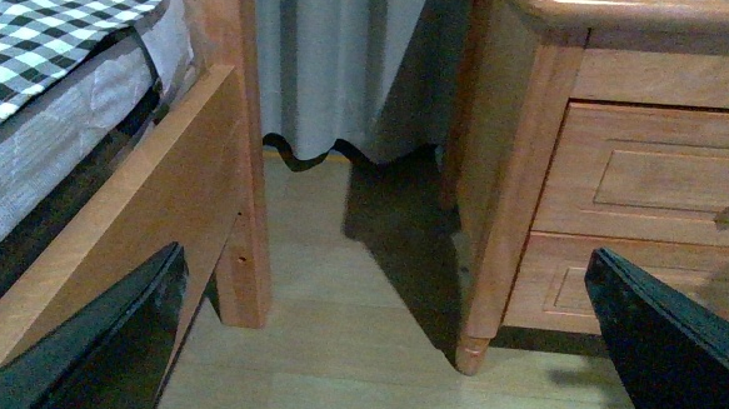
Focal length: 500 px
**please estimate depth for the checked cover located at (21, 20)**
28.0 cm.

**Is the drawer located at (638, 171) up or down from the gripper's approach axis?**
It's down in the gripper's frame.

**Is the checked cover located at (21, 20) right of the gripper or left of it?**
Going by the photo, left.

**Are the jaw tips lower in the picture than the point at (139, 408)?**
No.

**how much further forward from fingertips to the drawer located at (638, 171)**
The drawer located at (638, 171) is 30.4 cm ahead.

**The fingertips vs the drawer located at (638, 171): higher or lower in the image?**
In the image, the fingertips appear lower than the drawer located at (638, 171).

